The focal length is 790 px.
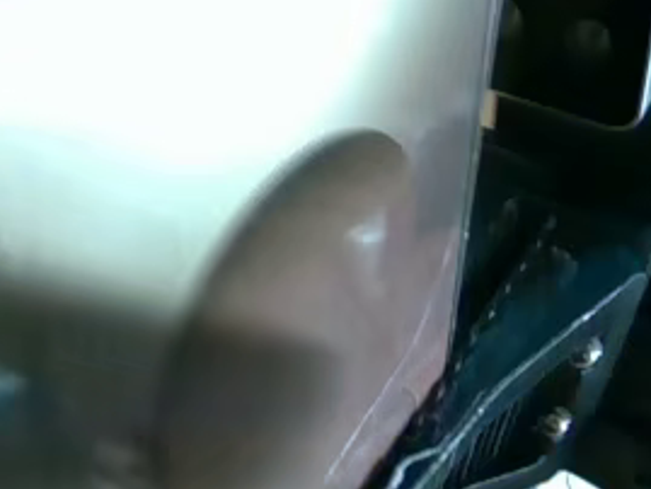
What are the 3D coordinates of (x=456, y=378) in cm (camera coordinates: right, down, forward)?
(2.3, 2.4, 13.9)

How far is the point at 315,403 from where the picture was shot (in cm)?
10.2

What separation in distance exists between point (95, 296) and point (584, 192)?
13.3 centimetres

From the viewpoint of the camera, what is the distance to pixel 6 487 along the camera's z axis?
2.54 inches

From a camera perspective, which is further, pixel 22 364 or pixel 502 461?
pixel 502 461

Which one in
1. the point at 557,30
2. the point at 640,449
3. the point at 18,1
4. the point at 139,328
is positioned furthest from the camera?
the point at 640,449

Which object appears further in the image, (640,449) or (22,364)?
(640,449)

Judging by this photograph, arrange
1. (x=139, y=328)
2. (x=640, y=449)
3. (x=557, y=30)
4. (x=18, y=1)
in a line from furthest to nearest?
(x=640, y=449), (x=557, y=30), (x=139, y=328), (x=18, y=1)

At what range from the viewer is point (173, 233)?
6.9 centimetres

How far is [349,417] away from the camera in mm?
112

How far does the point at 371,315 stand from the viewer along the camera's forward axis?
0.105m

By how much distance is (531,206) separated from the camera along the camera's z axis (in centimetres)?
16.7

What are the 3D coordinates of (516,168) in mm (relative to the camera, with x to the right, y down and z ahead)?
(43, -17, 176)

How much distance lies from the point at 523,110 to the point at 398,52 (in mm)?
97

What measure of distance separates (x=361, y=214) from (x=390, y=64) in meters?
0.018

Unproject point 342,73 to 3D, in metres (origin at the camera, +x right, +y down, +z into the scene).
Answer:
(0.002, -0.017, 0.078)

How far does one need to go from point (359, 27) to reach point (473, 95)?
3.0cm

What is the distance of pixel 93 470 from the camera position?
72 millimetres

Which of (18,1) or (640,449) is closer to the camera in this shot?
(18,1)

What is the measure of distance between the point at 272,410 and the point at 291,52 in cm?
4.4

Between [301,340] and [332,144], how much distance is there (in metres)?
0.025

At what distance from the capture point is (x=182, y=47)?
0.061 meters

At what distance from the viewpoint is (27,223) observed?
0.057 m
